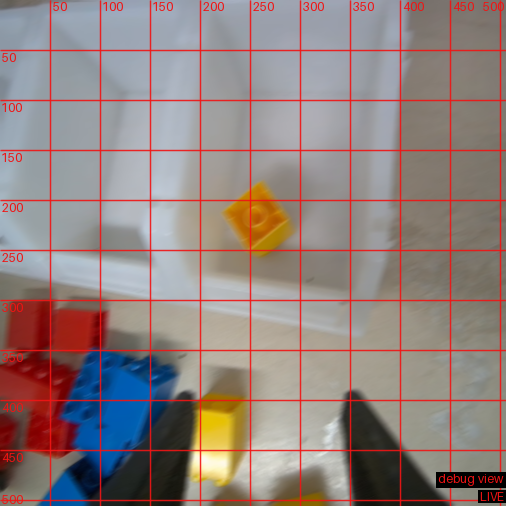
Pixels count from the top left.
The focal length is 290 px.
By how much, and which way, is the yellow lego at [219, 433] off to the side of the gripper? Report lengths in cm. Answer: left 3.1 centimeters
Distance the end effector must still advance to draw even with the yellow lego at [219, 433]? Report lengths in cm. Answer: 5.4 centimeters
